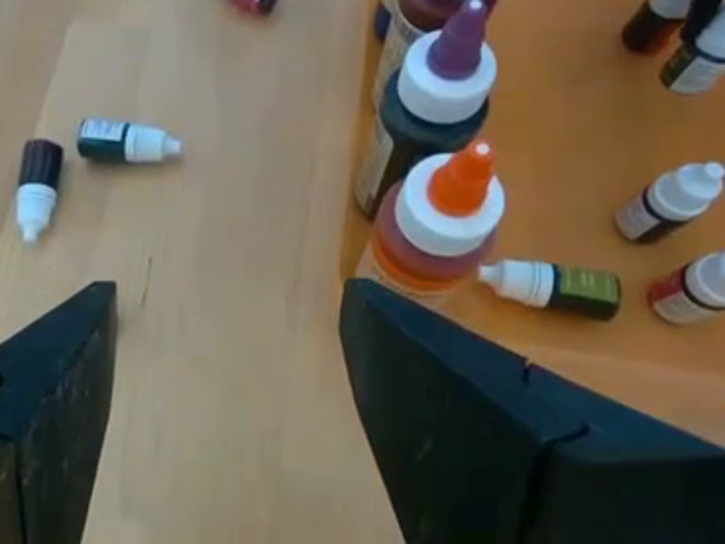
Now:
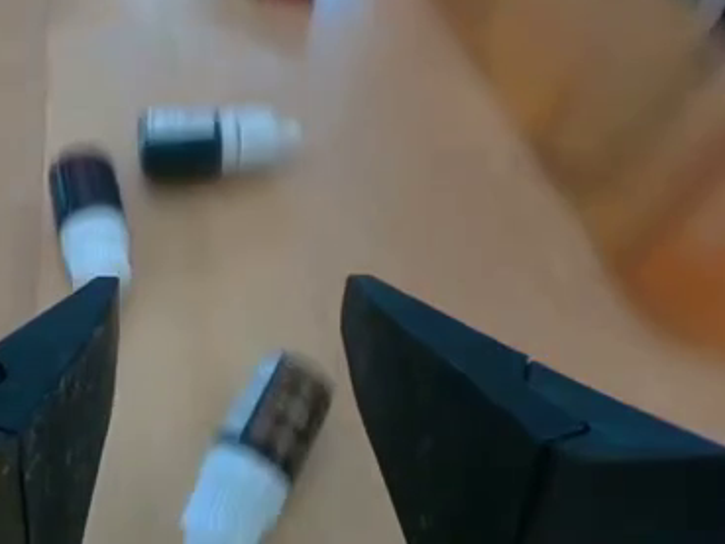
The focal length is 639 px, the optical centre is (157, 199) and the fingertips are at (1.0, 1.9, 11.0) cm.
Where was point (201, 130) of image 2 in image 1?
[114, 136]
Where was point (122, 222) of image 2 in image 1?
[54, 193]
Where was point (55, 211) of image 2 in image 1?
[20, 175]
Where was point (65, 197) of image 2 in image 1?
[28, 169]
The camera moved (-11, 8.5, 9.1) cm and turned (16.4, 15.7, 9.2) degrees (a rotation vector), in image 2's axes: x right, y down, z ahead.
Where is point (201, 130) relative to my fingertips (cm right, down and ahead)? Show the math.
Same point in image 1: (114, 136)
Lens distortion: small
Without the rotation = (114, 136) rotated by (-16.4, -15.7, -9.2) degrees = (-68, 346)
Parallax in x = -68 - 201 = -269 px
Pixels from centre = -68 - 157 = -225 px
Depth = (focal length × move right - pixels from centre × move ahead) / parallax = (639 × (-11) - (-225) × 9.1) / (-269) = (-7029 - (-2047.5)) / (-269) = -4981.5 / (-269) = 18.5 cm
Right of the camera = (x - centre x) × depth / focal length = (201 - 157) × 18.5 / 639 = 1.3 cm
Down from the camera = (y - centre y) × depth / focal length = (130 - 199) × 18.5 / 639 = -2.0 cm
Offset = (right, down, depth) - fingertips = (1.3, -2.0, 18.5) - (1.0, 1.9, 11.0) = (0.3, -3.9, 7.5) cm
Would the fingertips close on that exact spot? no
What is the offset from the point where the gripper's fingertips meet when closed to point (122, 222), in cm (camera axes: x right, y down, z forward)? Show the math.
Same point in image 1: (54, 193)
Lens distortion: small
Without the rotation = (54, 193) rotated by (-16.4, -15.7, -9.2) degrees = (-133, 424)
Parallax in x = -133 - 122 = -255 px
Pixels from centre = -133 - 157 = -290 px
Depth = (focal length × move right - pixels from centre × move ahead) / parallax = (639 × (-11) - (-290) × 9.1) / (-255) = (-7029 - (-2639)) / (-255) = -4390 / (-255) = 17.2 cm
Right of the camera = (x - centre x) × depth / focal length = (122 - 157) × 17.2 / 639 = -0.9 cm
Down from the camera = (y - centre y) × depth / focal length = (222 - 199) × 17.2 / 639 = 0.6 cm
Offset = (right, down, depth) - fingertips = (-0.9, 0.6, 17.2) - (1.0, 1.9, 11.0) = (-1.9, -1.3, 6.2) cm
Would the fingertips close on that exact spot? no
